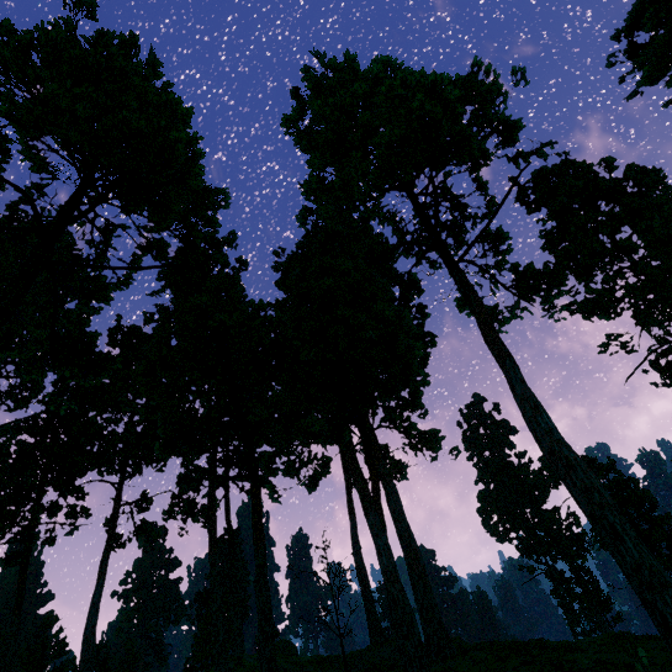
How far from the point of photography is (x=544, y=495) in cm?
5850

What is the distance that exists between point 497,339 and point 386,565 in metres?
11.5

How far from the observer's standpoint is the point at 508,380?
17820mm

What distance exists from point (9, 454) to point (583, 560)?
205 feet

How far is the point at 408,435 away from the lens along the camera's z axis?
20931 mm

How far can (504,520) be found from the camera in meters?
56.7

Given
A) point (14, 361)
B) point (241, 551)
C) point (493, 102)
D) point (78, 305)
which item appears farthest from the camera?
point (241, 551)

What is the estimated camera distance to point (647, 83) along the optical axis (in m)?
23.9

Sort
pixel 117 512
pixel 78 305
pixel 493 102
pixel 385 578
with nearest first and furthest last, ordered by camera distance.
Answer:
1. pixel 385 578
2. pixel 78 305
3. pixel 493 102
4. pixel 117 512

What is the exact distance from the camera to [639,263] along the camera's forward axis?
27270 millimetres

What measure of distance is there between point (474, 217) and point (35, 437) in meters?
38.6

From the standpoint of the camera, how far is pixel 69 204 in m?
15.0

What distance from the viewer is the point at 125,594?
71.8m

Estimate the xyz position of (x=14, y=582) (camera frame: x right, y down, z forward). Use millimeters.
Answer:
(-62827, 48342, 77330)

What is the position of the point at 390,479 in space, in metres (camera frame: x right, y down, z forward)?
(3.58, 9.31, 25.48)

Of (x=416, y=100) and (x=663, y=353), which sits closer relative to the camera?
(x=416, y=100)

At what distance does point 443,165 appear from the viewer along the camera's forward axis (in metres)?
23.9

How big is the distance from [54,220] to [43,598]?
9571 centimetres

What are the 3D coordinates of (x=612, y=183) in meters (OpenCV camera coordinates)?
(20.05, -11.04, 28.48)

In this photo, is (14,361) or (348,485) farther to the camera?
(14,361)

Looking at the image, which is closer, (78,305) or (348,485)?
(78,305)

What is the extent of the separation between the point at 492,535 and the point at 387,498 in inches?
1716

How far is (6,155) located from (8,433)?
34.3 meters
